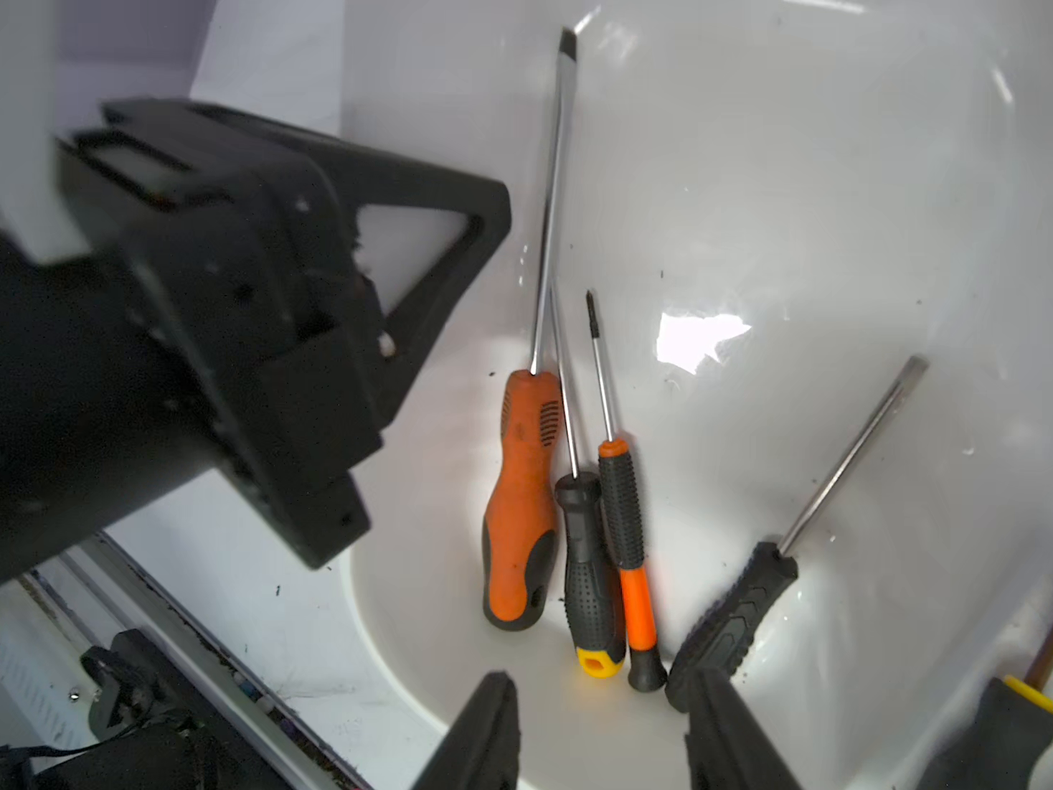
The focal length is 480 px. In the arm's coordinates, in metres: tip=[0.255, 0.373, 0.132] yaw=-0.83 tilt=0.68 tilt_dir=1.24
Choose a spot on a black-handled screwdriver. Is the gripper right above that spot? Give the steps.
Black-handled screwdriver: pixel (734, 618)
Where the gripper would land: (696, 591)
Error right in the image ≈ 0.017 m
Error up in the image ≈ -0.006 m
Image right, in the arm's axes = (cos(yaw), sin(yaw)) = (cos(-0.83), sin(-0.83)) = (0.675, -0.738)
Image up, in the arm's axes = (-sin(yaw), cos(yaw)) = (0.738, 0.675)
Move = error right × image right + error up × image up = 0.017 × (0.675, -0.738) + (-0.006) × (0.738, 0.675) = (0.007, -0.017) m
Goal = tip + move = (0.255, 0.373) + (0.007, -0.017) = (0.262, 0.356) m
Length of the move = √(0.007² + (-0.017)²) = 0.018 m
Lined up (within 0.02 m)? 0.018 < 0.02, so yes
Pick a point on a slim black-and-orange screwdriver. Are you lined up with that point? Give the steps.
Slim black-and-orange screwdriver: pixel (626, 537)
Where the gripper would land: (696, 591)
Error right in the image ≈ -0.022 m
Error up in the image ≈ 0.020 m
Image right, in the arm's axes = (cos(yaw), sin(yaw)) = (cos(-0.83), sin(-0.83)) = (0.675, -0.738)
Image up, in the arm's axes = (-sin(yaw), cos(yaw)) = (0.738, 0.675)
Move = error right × image right + error up × image up = -0.022 × (0.675, -0.738) + 0.020 × (0.738, 0.675) = (0.000, 0.030) m
Goal = tip + move = (0.255, 0.373) + (0.000, 0.030) = (0.255, 0.403) m
Length of the move = √(0.000² + 0.030²) = 0.030 m
Lined up (within 0.02 m)? 0.030 ≥ 0.02, so no
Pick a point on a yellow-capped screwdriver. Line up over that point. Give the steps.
Yellow-capped screwdriver: pixel (587, 573)
Where the gripper would land: (696, 591)
Error right in the image ≈ -0.038 m
Error up in the image ≈ 0.008 m
Image right, in the arm's axes = (cos(yaw), sin(yaw)) = (cos(-0.83), sin(-0.83)) = (0.675, -0.738)
Image up, in the arm's axes = (-sin(yaw), cos(yaw)) = (0.738, 0.675)
Move = error right × image right + error up × image up = -0.038 × (0.675, -0.738) + 0.008 × (0.738, 0.675) = (-0.020, 0.033) m
Goal = tip + move = (0.255, 0.373) + (-0.020, 0.033) = (0.235, 0.406) m
Length of the move = √((-0.020)² + 0.033²) = 0.039 m
Lined up to begin with (within 0.02 m)? 0.039 ≥ 0.02, so no
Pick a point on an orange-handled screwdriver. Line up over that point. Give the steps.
Orange-handled screwdriver: pixel (520, 508)
Where the gripper would land: (696, 591)
Error right in the image ≈ -0.060 m
Error up in the image ≈ 0.031 m
Image right, in the arm's axes = (cos(yaw), sin(yaw)) = (cos(-0.83), sin(-0.83)) = (0.675, -0.738)
Image up, in the arm's axes = (-sin(yaw), cos(yaw)) = (0.738, 0.675)
Move = error right × image right + error up × image up = -0.060 × (0.675, -0.738) + 0.031 × (0.738, 0.675) = (-0.018, 0.065) m
Goal = tip + move = (0.255, 0.373) + (-0.018, 0.065) = (0.237, 0.438) m
Length of the move = √((-0.018)² + 0.065²) = 0.067 m
Lined up to begin with (within 0.02 m)? 0.067 ≥ 0.02, so no
